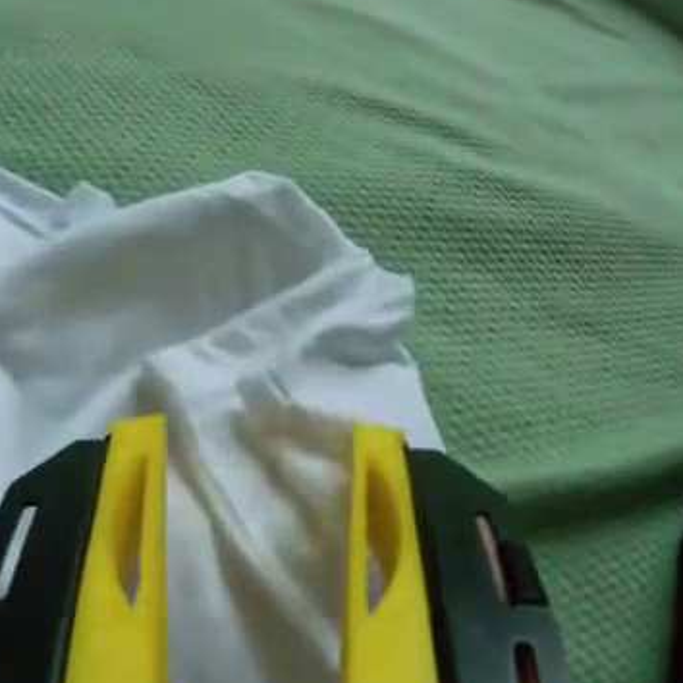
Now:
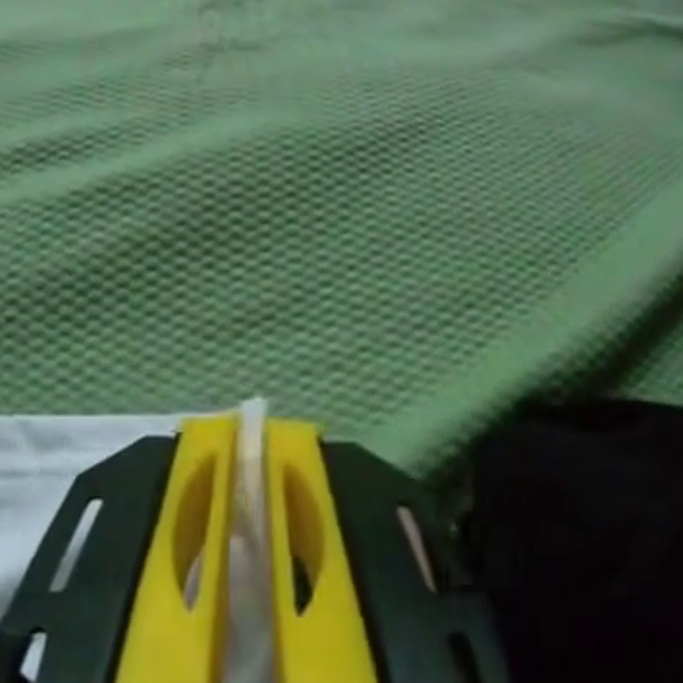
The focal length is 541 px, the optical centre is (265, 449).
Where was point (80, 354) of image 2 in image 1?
[454, 277]
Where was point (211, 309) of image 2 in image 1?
[543, 297]
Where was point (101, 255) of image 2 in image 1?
[476, 221]
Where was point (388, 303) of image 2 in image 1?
[645, 352]
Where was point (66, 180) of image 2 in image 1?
[452, 157]
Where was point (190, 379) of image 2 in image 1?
[526, 333]
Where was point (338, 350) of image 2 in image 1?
[614, 364]
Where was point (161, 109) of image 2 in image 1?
[517, 146]
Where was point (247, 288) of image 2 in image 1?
[566, 296]
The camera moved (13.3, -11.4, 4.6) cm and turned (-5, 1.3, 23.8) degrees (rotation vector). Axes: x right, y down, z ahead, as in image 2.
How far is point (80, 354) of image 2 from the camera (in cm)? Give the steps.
Same point in image 1: (454, 277)
Lens distortion: too large to triangulate
Depth ≈ 23.7 cm
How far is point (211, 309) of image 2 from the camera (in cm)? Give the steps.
Same point in image 1: (543, 297)
Lens distortion: too large to triangulate
Depth ≈ 24.9 cm
